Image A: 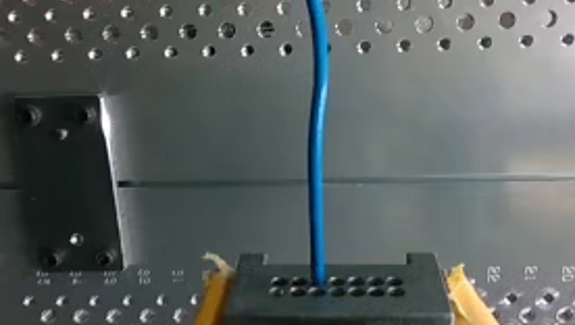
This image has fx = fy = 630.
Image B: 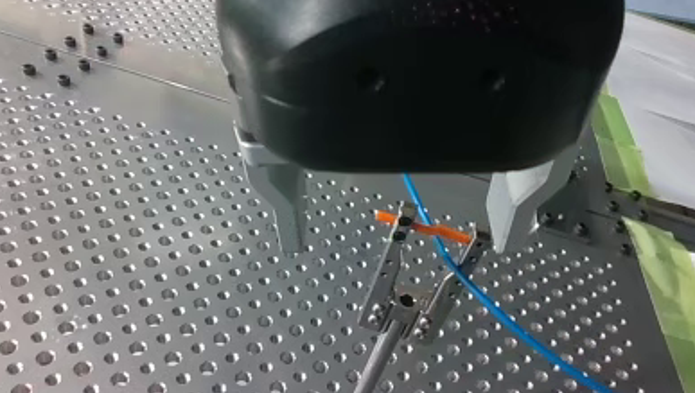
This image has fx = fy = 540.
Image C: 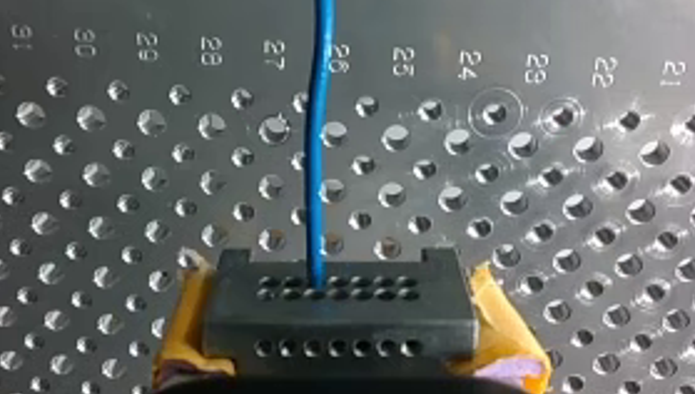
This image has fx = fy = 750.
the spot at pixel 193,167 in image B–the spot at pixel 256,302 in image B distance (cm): 13
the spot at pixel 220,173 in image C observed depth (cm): 25
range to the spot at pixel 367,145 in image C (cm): 24
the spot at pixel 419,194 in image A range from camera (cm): 34
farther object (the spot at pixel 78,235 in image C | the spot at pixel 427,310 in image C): spot at pixel 78,235 in image C
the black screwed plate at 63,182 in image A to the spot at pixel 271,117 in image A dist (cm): 12
